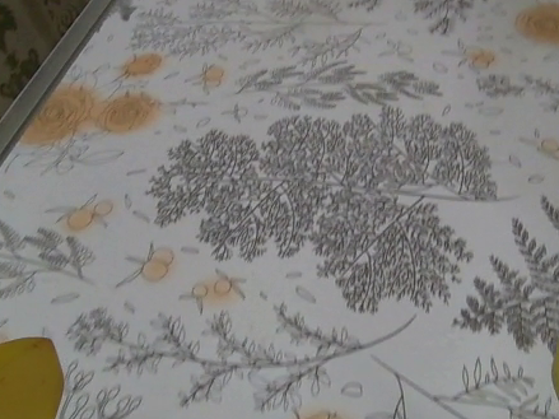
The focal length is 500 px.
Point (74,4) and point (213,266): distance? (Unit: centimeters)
Around 30.3 cm.
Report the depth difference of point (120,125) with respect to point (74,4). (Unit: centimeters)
Around -13.6 cm.
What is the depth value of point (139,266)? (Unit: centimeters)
Around 21.0 cm.
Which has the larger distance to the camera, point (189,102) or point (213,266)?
Point (189,102).
